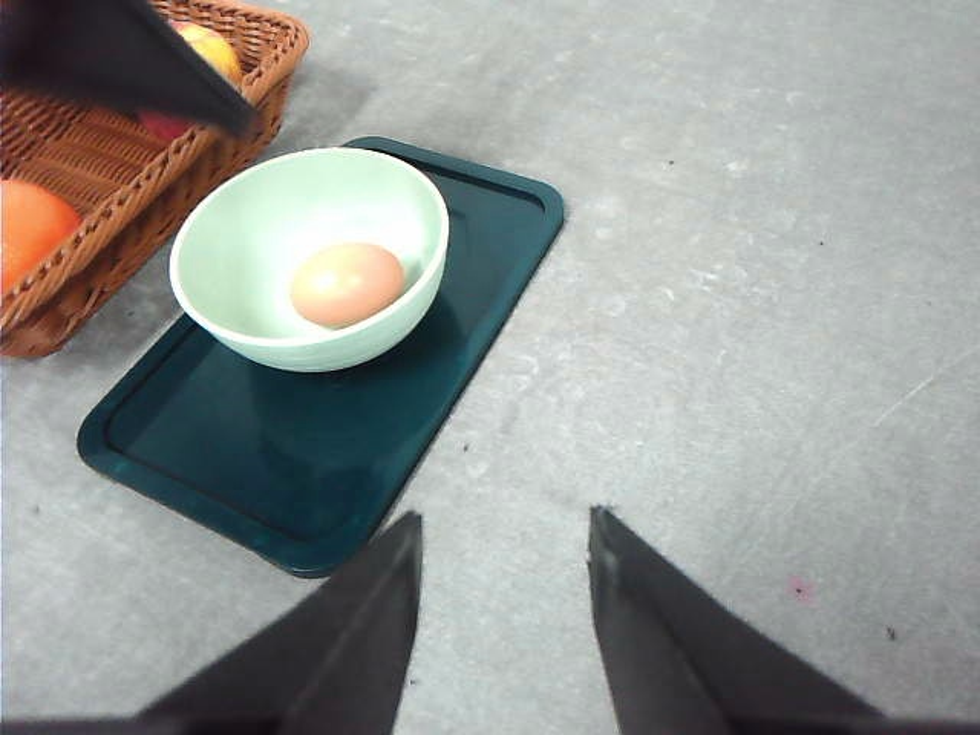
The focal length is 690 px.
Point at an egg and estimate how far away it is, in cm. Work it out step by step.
Pixel: (348, 282)
Endpoints: (294, 308), (396, 257)
Span in pixels = sqrt((396 - 294)**2 + (308 - 257)**2) = 114 px
Actual span ~ 5.8 cm
Distance from the camera = focal length * actual span / span in pixels = 690 * 5.8 / 114 = 35.1 cm
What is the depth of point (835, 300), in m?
0.378
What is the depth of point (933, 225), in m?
0.406
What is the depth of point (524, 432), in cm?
34.2
